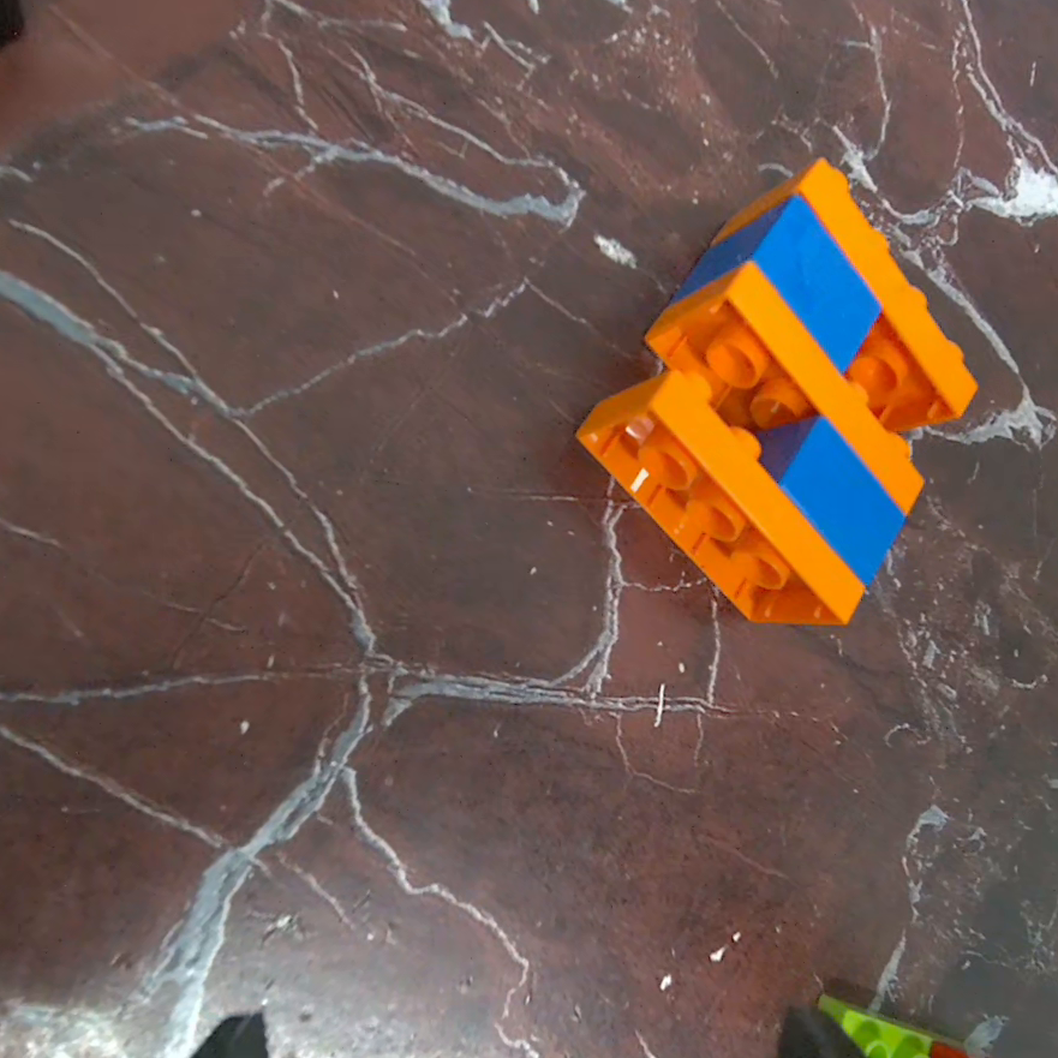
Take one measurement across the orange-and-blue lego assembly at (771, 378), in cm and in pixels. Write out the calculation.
Physical size ~ 6.8 cm
Opposite edges: (669, 306), (922, 485)
Size in the image = sqrt((922 - 669)**2 + (485 - 306)**2) = 310 px
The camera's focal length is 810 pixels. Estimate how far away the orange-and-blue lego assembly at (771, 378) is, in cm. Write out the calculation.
Distance = focal length * physical size / size in the image = 810 * 6.8 / 310 = 17.8 cm
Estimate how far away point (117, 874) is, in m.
0.14
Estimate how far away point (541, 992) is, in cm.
17.6
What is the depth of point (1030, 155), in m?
0.24
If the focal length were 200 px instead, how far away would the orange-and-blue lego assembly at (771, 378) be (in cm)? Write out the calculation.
Distance = focal length * physical size / size in the image = 200 * 6.8 / 310 = 4.4 cm
